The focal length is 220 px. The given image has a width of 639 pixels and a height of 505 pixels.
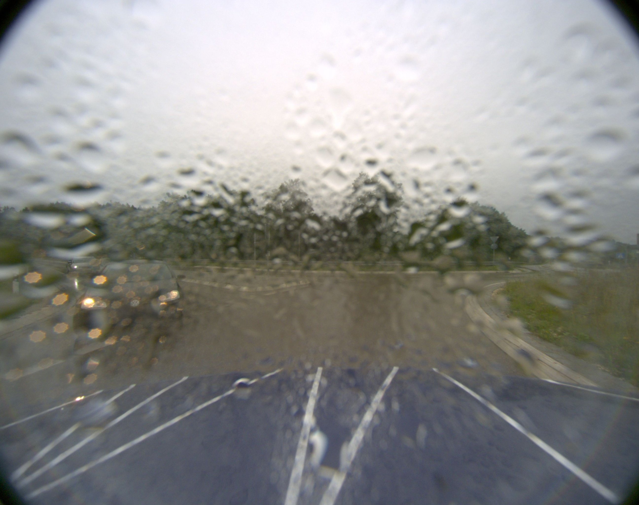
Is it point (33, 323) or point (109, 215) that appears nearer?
point (33, 323)

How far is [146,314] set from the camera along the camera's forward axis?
4.37 m

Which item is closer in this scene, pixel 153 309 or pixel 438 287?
pixel 153 309

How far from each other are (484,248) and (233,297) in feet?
148

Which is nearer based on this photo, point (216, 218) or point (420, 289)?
point (420, 289)

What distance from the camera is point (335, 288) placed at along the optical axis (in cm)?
1100

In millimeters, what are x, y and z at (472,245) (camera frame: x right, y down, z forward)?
(25127, -1503, 37160)

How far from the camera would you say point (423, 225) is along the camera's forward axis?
3912 centimetres

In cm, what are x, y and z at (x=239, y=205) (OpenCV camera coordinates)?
(-1312, -800, 3598)

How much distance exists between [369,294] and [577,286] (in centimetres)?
664

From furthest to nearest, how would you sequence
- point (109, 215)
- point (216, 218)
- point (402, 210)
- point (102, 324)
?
point (109, 215) > point (216, 218) > point (402, 210) > point (102, 324)

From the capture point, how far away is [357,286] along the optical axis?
38.2ft

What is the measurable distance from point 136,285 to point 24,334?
7.33 feet

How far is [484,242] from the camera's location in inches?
1565

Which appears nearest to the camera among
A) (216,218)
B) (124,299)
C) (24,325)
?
(124,299)

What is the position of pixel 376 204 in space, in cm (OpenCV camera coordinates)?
(732, -668, 2956)

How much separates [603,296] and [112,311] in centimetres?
1140

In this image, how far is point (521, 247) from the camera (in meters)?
77.9

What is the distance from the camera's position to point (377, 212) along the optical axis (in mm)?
25276

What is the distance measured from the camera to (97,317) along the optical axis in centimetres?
414

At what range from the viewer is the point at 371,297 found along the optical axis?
339 inches

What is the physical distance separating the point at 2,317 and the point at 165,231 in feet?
139

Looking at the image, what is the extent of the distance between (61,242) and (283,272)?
88.1m
